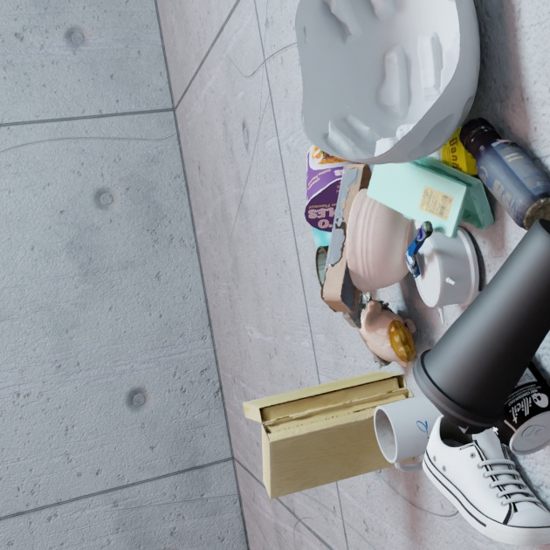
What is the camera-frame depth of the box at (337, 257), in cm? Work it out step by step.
Edge pixels: (359, 164), (352, 325)
Real size across the line of sight ≈ 24.1 cm
Apparent size = √((359 − 352)² + (325 − 164)²) = 161 px
Focal length ≈ 800 px
Depth = focal length × real size ÷ apparent size = 800 × 24.1 ÷ 161 = 119.8 cm
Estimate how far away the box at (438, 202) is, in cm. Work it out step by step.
Edge pixels: (371, 166), (493, 222)
Real size across the line of sight ≈ 16.8 cm
Apparent size = √((493 − 371)² + (222 − 166)²) = 134 px
Depth = focal length × real size ÷ apparent size = 800 × 16.8 ÷ 134 = 100.3 cm
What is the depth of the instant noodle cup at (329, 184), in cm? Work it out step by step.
Edge pixels: (331, 155), (312, 228)
Real size across the line of sight ≈ 12.4 cm
Apparent size = √((331 − 312)² + (228 − 155)²) = 75 px
Depth = focal length × real size ÷ apparent size = 800 × 12.4 ÷ 75 = 132.3 cm
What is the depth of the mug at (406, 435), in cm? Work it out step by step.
Edge pixels: (407, 397), (407, 468)
Real size across the line of sight ≈ 10.4 cm
Apparent size = 468 − 397 = 71 px
Depth = focal length × real size ÷ apparent size = 800 × 10.4 ÷ 71 = 117.2 cm
